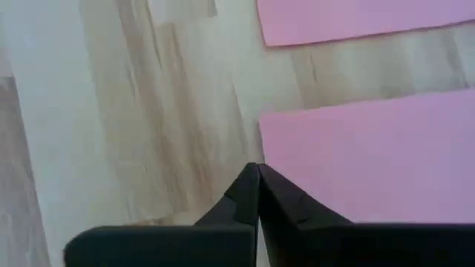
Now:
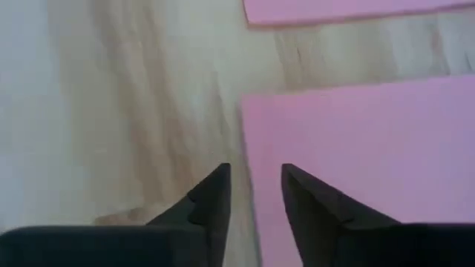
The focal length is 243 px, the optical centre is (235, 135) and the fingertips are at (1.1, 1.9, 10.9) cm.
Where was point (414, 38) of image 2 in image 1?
[430, 53]
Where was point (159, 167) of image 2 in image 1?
[183, 179]
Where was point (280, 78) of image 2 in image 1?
[296, 96]
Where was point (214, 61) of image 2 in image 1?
[233, 82]
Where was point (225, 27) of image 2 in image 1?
[244, 49]
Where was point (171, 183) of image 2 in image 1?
[194, 193]
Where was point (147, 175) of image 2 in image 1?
[172, 185]
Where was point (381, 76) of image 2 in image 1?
[395, 92]
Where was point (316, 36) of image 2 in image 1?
[332, 54]
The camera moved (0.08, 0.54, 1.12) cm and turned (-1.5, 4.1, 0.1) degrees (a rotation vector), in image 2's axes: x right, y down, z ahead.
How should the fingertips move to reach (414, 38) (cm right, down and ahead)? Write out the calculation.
In image 1: (430, 53)
Lens distortion: small
Without the rotation = (430, 53) rotated by (1.5, -4.1, -0.1) degrees = (404, 50)
Parallax in y = 50 − 38 = 12 px
Pixels from centre = 50 − 135 = -85 px
Depth = (focal length × move down − pixels from centre × move ahead) ÷ parallax = (243 × 0.54 − (-85) × 1.12) ÷ 12 = (131.22 − (-95.2)) ÷ 12 = 226.42 ÷ 12 = 18.9 cm
Right of the camera ≈ 14.1 cm
Down from the camera ≈ -7.6 cm
Offset = (right, down, depth) − fingertips = (14.1, -7.6, 18.9) − (1.1, 1.9, 10.9) = (13.0, -9.5, 8.0) cm
Between the fingers? no
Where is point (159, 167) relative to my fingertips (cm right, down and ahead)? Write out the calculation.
In image 1: (183, 179)
Lens distortion: small
Without the rotation = (183, 179) rotated by (1.5, -4.1, -0.1) degrees = (165, 173)
Parallax in x = 165 − 159 = 6 px, too small to triangulate
Estimated depth ≈ 14.7 cm
Right of the camera = (x − centre x) × depth ÷ focal length = (159 − 235) × 14.7 ÷ 243 = -4.6 cm
Down from the camera = (y − centre y) × depth ÷ focal length = (167 − 135) × 14.7 ÷ 243 = 1.9 cm
Offset = (right, down, depth) − fingertips = (-4.6, 1.9, 14.7) − (1.1, 1.9, 10.9) = (-5.7, 0.0, 3.8) cm
Between the fingers? no
